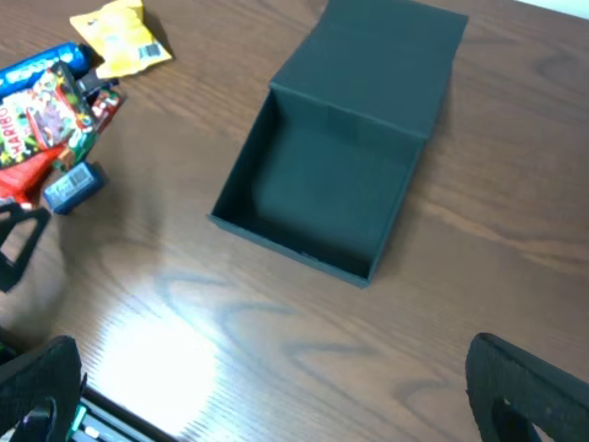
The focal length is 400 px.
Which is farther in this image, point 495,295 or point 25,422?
point 495,295

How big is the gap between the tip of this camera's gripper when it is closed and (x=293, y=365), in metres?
0.42

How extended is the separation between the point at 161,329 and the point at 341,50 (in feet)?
1.46

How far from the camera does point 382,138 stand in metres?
0.50

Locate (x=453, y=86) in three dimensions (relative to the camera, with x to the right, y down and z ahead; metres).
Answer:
(0.218, -0.186, 0.562)

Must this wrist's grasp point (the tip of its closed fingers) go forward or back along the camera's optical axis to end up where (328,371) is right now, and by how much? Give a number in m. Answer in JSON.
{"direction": "forward", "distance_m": 0.393}

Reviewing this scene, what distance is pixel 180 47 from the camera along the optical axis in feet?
1.98

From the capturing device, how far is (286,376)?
1.603ft

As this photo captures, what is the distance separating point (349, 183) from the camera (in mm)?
536

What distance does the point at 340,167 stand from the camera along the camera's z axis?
54.2 centimetres

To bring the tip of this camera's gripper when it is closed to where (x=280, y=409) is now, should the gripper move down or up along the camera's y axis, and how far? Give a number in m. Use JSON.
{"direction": "down", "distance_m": 0.193}

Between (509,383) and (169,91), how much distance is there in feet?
1.97

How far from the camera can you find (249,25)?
605 mm

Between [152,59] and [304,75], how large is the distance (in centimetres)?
24.2

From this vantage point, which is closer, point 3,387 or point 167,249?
point 3,387

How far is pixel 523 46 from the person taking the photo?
22.43 inches

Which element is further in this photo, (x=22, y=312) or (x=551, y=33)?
(x=551, y=33)

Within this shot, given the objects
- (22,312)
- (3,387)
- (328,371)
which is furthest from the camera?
(22,312)

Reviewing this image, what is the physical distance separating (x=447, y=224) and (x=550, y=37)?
0.31 meters

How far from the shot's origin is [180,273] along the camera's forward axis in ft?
1.72

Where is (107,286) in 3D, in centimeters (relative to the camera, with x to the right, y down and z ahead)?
(-25.5, 9.0, 52.5)

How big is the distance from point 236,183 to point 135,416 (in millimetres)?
320

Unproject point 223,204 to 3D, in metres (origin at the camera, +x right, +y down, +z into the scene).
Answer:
(-0.087, -0.020, 0.486)

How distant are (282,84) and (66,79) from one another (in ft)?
1.09

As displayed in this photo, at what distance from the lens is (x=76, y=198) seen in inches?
21.20

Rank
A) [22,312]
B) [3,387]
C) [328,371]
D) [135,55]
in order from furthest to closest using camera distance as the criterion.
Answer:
1. [135,55]
2. [22,312]
3. [328,371]
4. [3,387]

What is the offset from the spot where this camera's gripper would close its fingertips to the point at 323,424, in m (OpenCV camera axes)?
(0.040, 0.207, 0.380)
